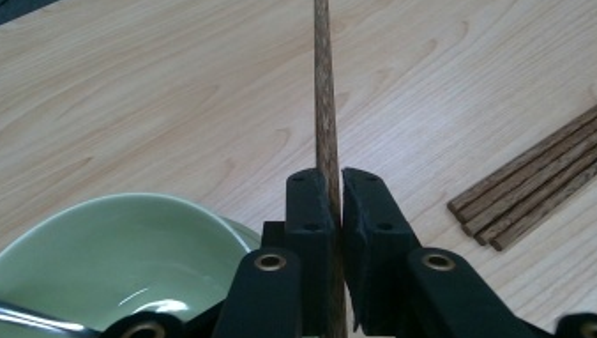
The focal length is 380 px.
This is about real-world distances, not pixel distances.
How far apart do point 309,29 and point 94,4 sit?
190 mm

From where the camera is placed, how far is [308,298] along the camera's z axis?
7.7 cm

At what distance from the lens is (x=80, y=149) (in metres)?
0.252

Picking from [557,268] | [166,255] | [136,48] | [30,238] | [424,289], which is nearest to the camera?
[424,289]

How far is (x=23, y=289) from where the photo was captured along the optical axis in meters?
0.149

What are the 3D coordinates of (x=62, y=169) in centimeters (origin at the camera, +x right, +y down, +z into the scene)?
(-15.3, 0.0, 24.4)

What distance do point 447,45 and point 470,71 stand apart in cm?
2.9

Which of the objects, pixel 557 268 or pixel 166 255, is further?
pixel 557 268

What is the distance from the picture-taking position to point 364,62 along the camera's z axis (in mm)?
280

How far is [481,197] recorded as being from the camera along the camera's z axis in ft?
0.714

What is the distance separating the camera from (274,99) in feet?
0.872

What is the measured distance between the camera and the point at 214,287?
182mm

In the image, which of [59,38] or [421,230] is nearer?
[421,230]

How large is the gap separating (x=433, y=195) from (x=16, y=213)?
252mm

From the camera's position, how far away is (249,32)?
30.1 cm

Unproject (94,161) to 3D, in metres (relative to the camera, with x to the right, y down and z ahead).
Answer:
(-0.133, -0.005, 0.246)

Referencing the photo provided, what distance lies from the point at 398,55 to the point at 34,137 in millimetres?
262

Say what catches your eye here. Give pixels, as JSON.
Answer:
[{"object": "single wooden chopstick", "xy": [325, 80]}]
